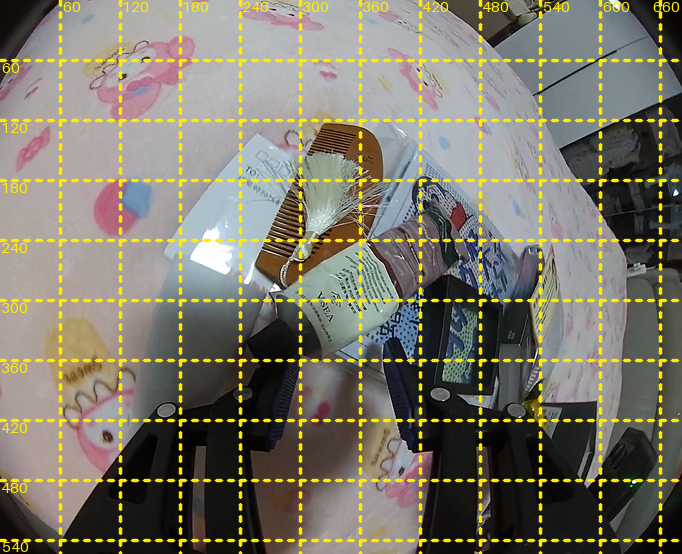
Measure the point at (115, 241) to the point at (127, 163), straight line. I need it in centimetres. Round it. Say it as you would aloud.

Five centimetres

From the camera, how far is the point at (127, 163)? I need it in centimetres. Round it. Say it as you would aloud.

Ten centimetres

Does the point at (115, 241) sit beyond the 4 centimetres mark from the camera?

Yep

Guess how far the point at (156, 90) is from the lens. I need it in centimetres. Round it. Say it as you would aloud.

Eleven centimetres

